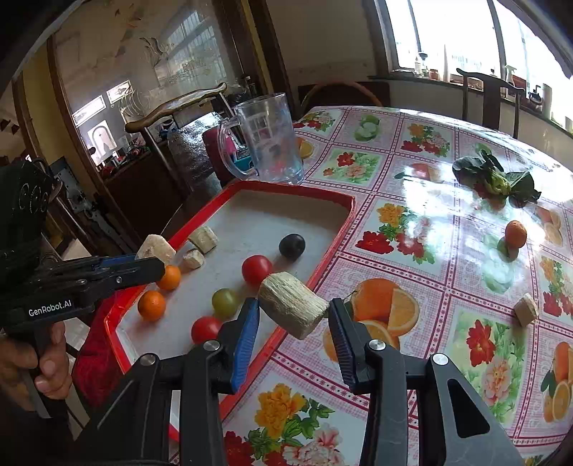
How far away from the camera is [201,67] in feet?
6.74

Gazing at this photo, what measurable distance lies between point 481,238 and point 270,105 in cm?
32.3

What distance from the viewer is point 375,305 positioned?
18.0cm

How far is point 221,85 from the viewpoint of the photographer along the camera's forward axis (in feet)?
2.31

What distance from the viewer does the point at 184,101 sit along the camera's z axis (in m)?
0.59

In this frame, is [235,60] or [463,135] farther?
[235,60]

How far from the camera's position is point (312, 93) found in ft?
5.01

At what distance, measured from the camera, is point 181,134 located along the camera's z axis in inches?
23.34

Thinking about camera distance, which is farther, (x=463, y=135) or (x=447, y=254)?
(x=463, y=135)

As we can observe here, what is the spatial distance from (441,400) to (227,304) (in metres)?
0.18

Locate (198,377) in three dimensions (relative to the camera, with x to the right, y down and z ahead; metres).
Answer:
(-0.031, 0.043, 0.058)

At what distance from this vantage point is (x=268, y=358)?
161 mm

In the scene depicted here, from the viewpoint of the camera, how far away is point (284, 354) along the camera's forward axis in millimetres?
169

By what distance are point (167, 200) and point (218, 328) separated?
45.49 inches

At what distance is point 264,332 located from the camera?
0.19 meters

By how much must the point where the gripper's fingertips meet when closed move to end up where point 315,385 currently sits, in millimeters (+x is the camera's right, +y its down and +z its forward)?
(17, 70, 16)

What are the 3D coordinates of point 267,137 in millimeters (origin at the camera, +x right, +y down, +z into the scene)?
(-35, -158, 293)

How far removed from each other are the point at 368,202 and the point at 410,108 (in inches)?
56.96

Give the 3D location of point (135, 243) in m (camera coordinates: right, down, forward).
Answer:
(-0.901, -0.016, 1.035)

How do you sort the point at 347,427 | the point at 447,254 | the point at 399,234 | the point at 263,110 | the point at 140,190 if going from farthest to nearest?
the point at 140,190, the point at 263,110, the point at 399,234, the point at 447,254, the point at 347,427

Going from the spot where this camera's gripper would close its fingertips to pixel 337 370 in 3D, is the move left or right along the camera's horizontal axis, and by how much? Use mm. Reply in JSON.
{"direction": "right", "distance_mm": 34}

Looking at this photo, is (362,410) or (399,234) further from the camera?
(399,234)

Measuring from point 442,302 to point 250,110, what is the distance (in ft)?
1.07

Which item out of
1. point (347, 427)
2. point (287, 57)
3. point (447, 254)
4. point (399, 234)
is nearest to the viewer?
point (347, 427)

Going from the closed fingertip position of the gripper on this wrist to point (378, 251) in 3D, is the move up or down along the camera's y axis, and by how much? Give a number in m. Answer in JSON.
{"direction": "up", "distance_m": 0.031}

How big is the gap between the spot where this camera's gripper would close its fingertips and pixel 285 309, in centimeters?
2.0

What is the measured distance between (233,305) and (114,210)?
1134 millimetres
